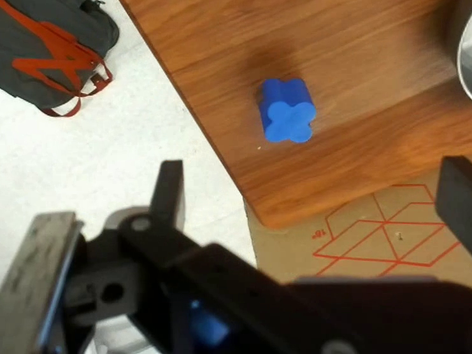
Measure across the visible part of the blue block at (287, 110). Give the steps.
True size ≈ 4.7 cm
Opposite edges: (287, 80), (287, 140)
Size in the image = 140 - 80 = 60 px
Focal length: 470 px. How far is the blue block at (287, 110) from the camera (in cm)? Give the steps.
Depth = focal length × true size / size in the image = 470 × 4.7 / 60 = 36.8 cm
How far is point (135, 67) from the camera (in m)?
1.13
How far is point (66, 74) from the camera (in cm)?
106.3
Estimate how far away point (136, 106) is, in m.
1.19
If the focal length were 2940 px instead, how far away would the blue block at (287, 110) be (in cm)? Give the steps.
Depth = focal length × true size / size in the image = 2940 × 4.7 / 60 = 230.3 cm
